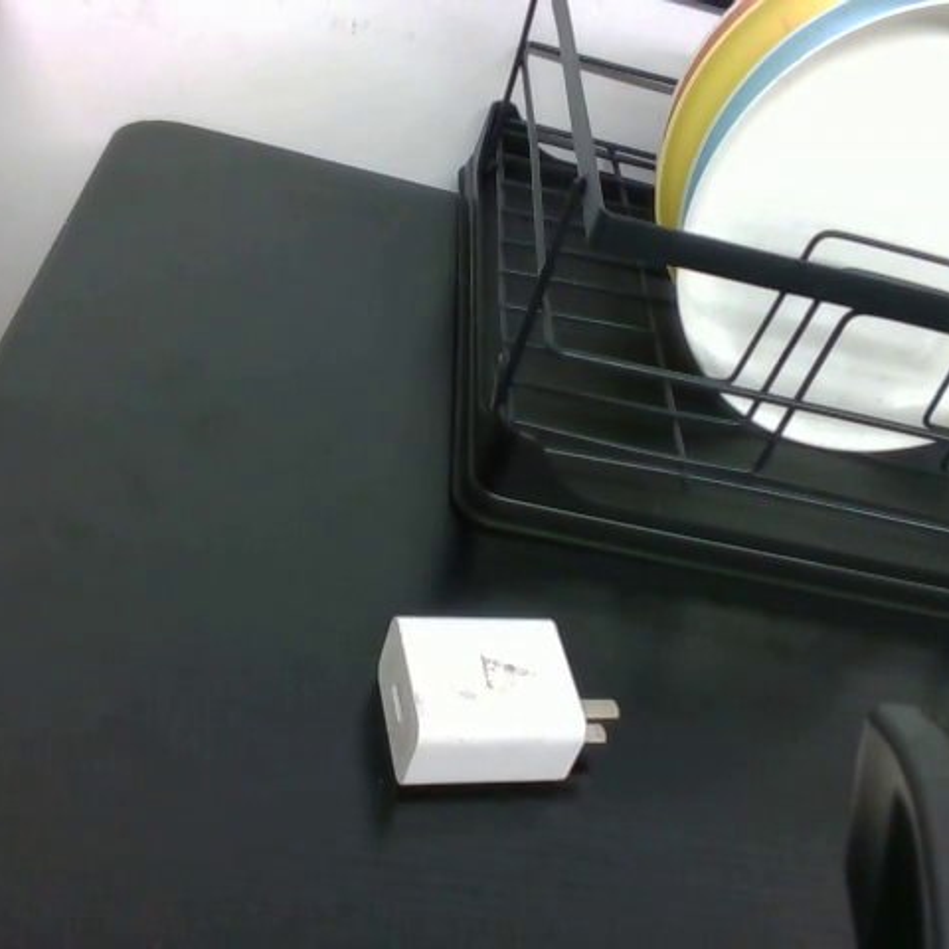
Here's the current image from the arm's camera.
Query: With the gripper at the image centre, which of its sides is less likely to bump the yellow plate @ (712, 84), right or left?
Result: Left.
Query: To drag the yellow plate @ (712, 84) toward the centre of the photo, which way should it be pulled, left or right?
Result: Left.
